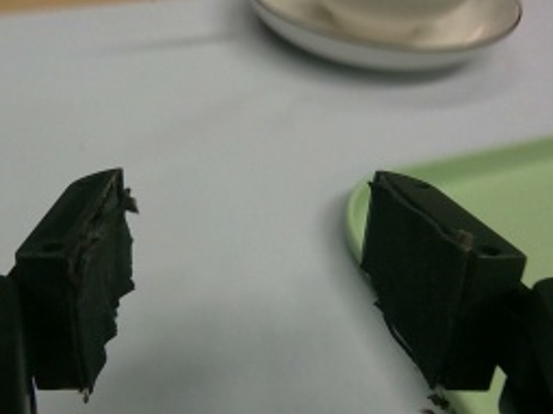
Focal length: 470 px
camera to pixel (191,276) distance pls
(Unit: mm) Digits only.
184
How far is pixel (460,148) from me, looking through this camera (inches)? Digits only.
10.4
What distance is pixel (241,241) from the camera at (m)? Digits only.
0.199
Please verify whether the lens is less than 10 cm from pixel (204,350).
No.
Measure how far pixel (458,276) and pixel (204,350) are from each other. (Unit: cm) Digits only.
10.8
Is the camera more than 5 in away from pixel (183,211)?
Yes.
